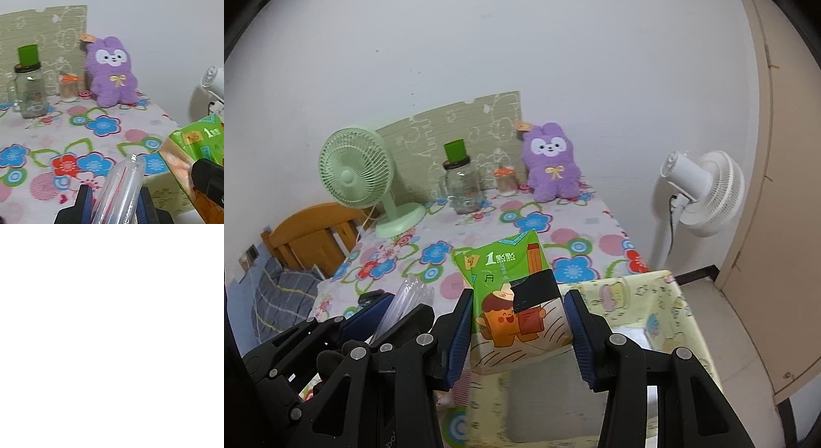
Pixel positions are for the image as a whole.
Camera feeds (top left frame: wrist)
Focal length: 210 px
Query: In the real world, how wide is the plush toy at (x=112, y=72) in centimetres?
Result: Looks like 12.8 cm.
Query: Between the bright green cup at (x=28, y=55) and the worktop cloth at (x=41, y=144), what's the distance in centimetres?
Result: Roughly 22.2 cm in a straight line.
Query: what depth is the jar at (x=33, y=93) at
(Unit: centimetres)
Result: Maybe 50.4 cm.
